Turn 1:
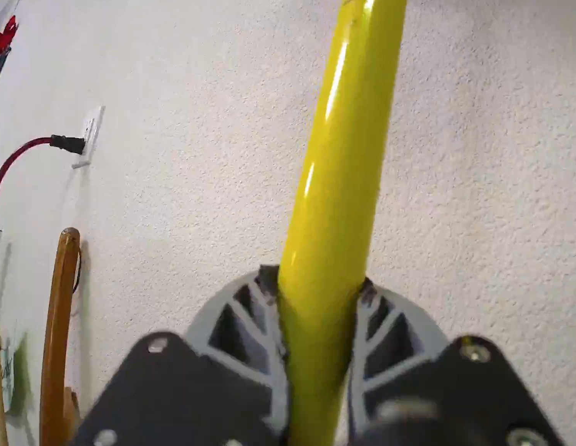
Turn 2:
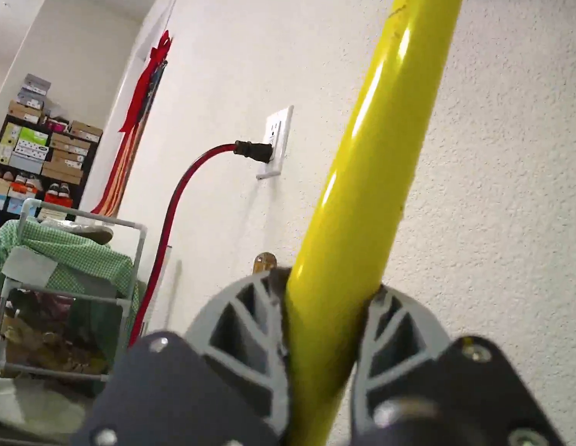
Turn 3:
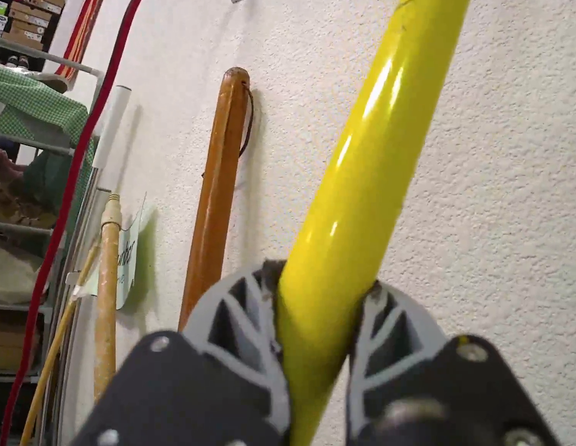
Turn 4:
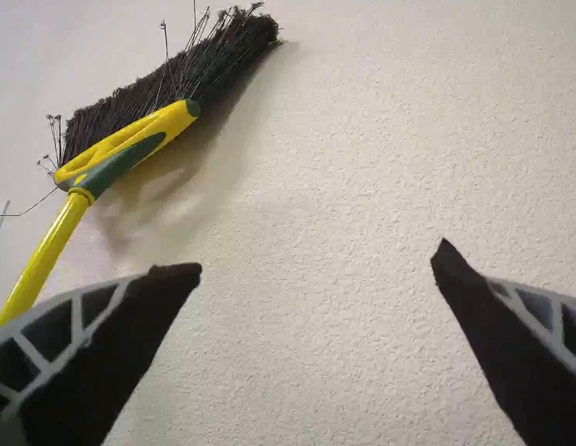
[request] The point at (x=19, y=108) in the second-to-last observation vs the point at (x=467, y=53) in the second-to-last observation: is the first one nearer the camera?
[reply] no
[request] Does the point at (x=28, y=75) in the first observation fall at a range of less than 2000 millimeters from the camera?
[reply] yes
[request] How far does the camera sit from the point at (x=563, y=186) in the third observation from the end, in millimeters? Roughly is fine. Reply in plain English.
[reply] The point at (x=563, y=186) in the third observation from the end appears at a camera distance of 237 millimeters.
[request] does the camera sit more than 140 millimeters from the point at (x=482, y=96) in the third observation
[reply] yes
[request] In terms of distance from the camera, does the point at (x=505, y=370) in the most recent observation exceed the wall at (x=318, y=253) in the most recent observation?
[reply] no
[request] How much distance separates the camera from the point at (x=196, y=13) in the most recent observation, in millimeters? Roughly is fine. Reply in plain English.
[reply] The estimated depth of the point at (x=196, y=13) in the most recent observation from the camera is 676 millimeters.
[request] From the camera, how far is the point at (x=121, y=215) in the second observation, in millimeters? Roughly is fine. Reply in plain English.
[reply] The point at (x=121, y=215) in the second observation lies at roughly 1470 millimeters from the camera.
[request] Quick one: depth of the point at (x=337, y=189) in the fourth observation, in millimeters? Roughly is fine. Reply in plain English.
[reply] The point at (x=337, y=189) in the fourth observation appears at a camera distance of 392 millimeters.
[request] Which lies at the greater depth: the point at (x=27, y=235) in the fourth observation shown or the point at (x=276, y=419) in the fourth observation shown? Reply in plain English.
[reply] Between the point at (x=276, y=419) in the fourth observation shown and the point at (x=27, y=235) in the fourth observation shown, the one that lies farther from the camera is the point at (x=27, y=235) in the fourth observation shown.
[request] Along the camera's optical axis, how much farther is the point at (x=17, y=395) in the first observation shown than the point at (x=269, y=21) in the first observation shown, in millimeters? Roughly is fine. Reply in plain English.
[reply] Compared with the point at (x=269, y=21) in the first observation shown, the point at (x=17, y=395) in the first observation shown is farther from the lens by 196 millimeters.
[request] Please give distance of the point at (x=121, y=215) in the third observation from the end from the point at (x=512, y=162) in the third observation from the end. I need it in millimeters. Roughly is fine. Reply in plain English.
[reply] The distance of the point at (x=121, y=215) in the third observation from the end from the point at (x=512, y=162) in the third observation from the end is about 1457 millimeters.
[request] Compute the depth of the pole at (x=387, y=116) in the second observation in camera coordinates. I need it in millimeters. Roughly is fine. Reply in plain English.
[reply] The camera depth at the pole at (x=387, y=116) in the second observation is 106 millimeters.
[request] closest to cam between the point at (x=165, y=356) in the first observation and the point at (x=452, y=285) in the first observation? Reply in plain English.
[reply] Depth-wise, of the point at (x=165, y=356) in the first observation and the point at (x=452, y=285) in the first observation, the nearer is the point at (x=165, y=356) in the first observation.
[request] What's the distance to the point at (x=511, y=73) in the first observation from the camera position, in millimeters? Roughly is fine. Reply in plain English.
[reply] The depth of the point at (x=511, y=73) in the first observation is 267 millimeters.
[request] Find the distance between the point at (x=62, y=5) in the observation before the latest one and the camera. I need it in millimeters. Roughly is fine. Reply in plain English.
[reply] Looking through the camera, the point at (x=62, y=5) in the observation before the latest one is about 2554 millimeters away.
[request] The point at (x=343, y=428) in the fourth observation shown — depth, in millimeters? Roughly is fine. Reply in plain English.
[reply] Measured from the camera, the point at (x=343, y=428) in the fourth observation shown is 300 millimeters away.
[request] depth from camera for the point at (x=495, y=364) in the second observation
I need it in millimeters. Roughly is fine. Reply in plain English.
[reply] Relative to the camera, the point at (x=495, y=364) in the second observation sits at a depth of 75 millimeters.
